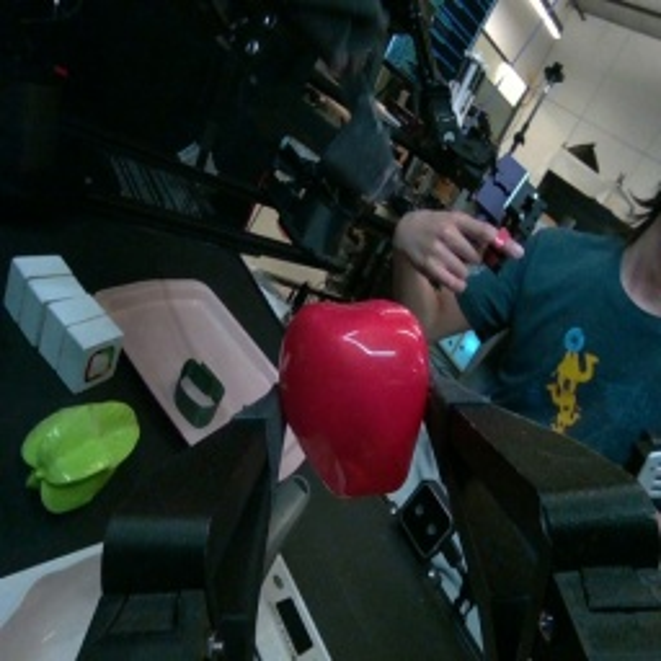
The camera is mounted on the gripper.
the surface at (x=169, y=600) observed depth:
0.07 m
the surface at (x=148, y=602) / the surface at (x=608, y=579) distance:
0.08 m
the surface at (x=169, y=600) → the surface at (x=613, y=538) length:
0.08 m
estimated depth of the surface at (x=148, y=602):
0.07 m
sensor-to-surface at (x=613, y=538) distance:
0.07 m
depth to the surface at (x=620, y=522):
0.07 m
